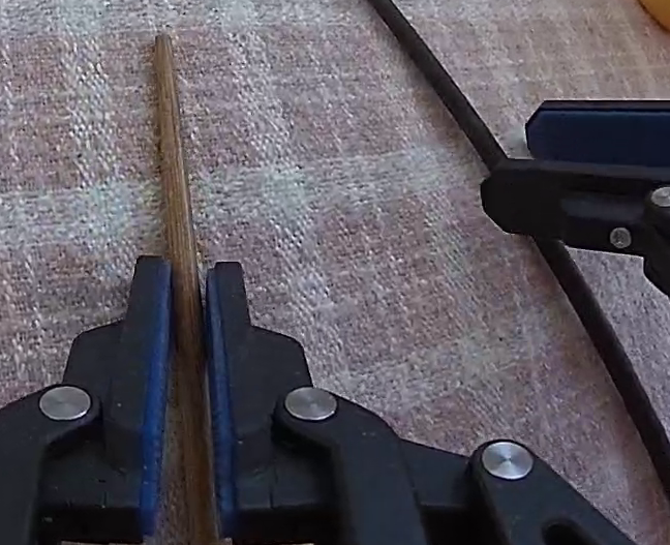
Q1. Point to a brown chopstick.
A1. (x=175, y=181)

Q2. Estimate how far from the lens pixel (x=338, y=212) is. I need it in centimeters.
A2. 14.4

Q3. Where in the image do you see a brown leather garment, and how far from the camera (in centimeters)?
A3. not visible

Q4. At which pixel can you see the black chopstick, and how far away, in centimeters?
A4. (x=388, y=12), 16.2 centimetres

Q5. Length of the straight line joining pixel (x=635, y=148) and pixel (x=456, y=375)? I need it in centimeters.
A5. 7.3

